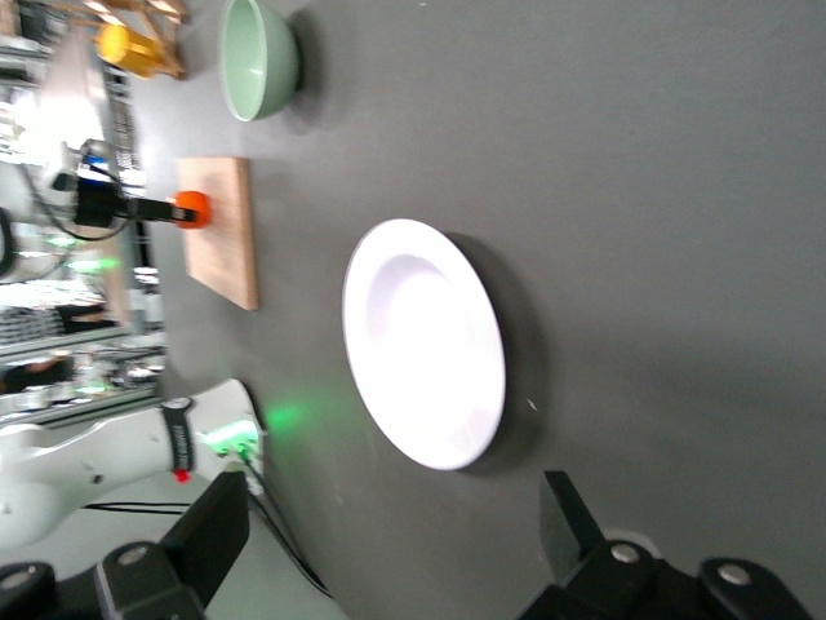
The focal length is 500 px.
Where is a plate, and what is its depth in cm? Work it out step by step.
Location: (422, 341)
Endpoints: (383, 223), (464, 465)
Size in the image = √((464 - 383)² + (465 - 223)²) = 255 px
True size ≈ 21.5 cm
Depth = focal length × true size / size in the image = 500 × 21.5 / 255 = 42.2 cm
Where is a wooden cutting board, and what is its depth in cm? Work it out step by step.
Location: (220, 251)
Endpoints: (211, 158), (222, 294)
Size in the image = √((222 - 211)² + (294 - 158)²) = 136 px
True size ≈ 23.2 cm
Depth = focal length × true size / size in the image = 500 × 23.2 / 136 = 85.3 cm
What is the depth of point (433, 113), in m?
0.414
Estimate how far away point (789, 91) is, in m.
0.228
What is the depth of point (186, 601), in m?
0.084
